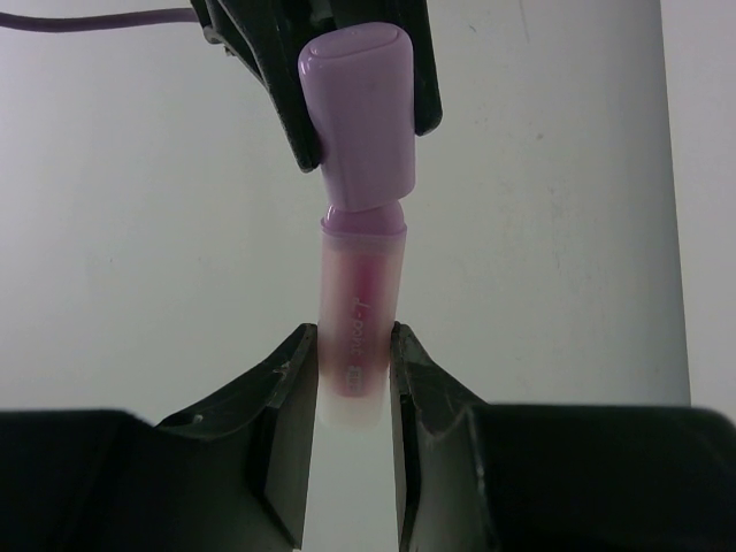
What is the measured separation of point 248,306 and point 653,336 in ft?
1.906

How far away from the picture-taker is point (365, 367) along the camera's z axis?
136 mm

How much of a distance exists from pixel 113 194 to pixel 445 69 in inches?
21.60

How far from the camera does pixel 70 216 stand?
73.7 cm

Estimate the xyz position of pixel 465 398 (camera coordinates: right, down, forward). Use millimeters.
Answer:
(18, 22, 84)

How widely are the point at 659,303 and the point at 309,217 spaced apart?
496 mm

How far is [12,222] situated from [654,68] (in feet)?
3.317

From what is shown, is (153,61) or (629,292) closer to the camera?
(629,292)

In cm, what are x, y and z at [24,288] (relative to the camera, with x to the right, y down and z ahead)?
(-60.2, 1.1, 77.2)

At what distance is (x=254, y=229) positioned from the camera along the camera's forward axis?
0.675 m

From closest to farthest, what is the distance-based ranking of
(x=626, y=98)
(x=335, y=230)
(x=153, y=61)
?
(x=335, y=230), (x=626, y=98), (x=153, y=61)

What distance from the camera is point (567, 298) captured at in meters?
0.627

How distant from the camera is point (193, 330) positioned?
0.716 metres

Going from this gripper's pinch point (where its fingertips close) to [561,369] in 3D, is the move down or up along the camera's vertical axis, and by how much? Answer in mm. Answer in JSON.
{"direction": "down", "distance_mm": 109}

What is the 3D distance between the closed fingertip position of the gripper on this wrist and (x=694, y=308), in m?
0.495

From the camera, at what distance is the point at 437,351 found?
66.9cm

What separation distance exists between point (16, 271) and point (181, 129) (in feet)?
1.319

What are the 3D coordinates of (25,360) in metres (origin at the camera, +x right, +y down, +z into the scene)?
(-0.614, 0.140, 0.790)

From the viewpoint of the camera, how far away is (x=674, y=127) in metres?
0.496

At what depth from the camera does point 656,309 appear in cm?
60.2

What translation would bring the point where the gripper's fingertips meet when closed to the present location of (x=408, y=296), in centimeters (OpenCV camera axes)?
(6.1, 0.5, 51.5)

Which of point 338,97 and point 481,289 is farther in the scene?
point 481,289

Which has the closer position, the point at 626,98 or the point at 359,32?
the point at 359,32

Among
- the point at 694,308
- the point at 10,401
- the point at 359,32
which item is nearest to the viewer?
the point at 359,32

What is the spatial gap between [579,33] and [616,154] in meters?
0.165

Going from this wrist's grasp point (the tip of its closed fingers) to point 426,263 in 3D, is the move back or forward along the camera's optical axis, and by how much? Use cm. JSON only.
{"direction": "forward", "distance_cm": 50.6}

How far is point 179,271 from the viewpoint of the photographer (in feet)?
2.324
